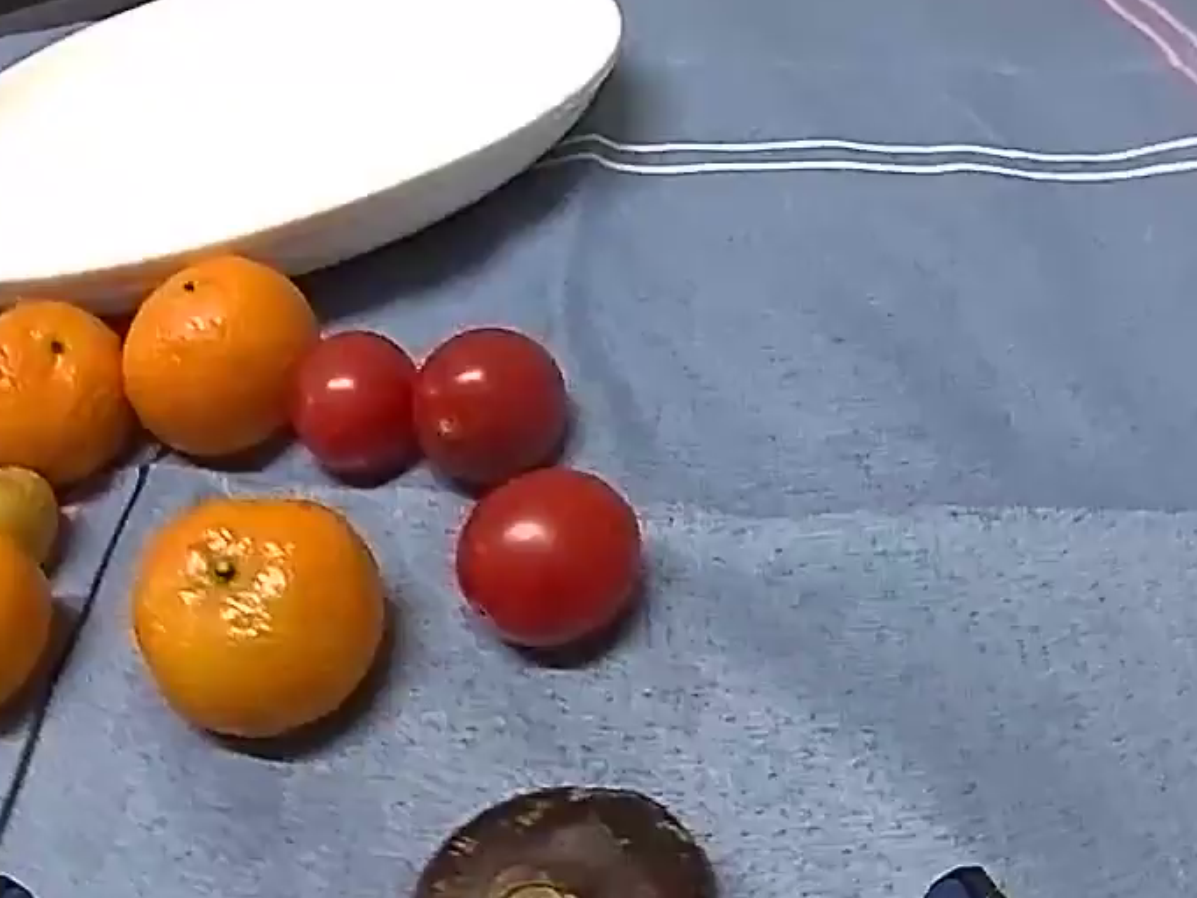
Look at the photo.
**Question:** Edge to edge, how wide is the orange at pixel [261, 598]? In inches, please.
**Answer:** around 1.7 inches

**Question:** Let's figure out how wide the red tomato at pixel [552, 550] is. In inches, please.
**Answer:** around 1.2 inches

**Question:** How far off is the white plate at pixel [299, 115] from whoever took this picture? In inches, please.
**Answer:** around 14.0 inches

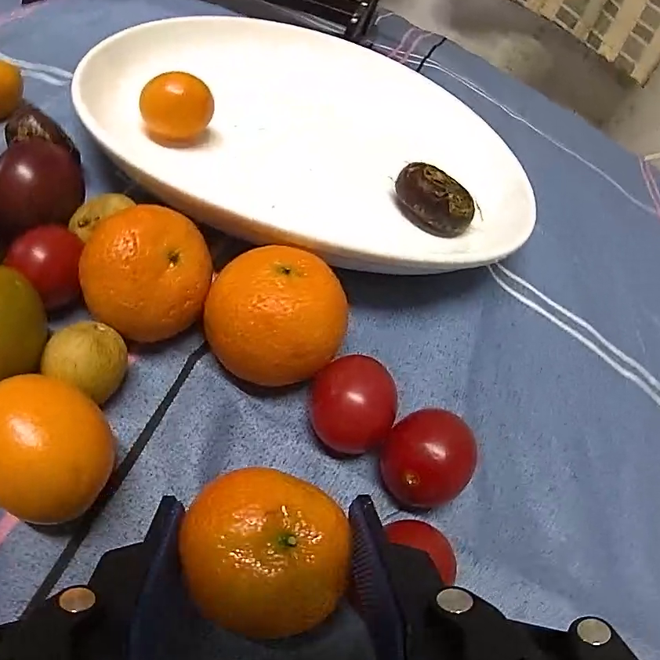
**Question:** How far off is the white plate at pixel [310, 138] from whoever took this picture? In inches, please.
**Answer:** around 9.6 inches

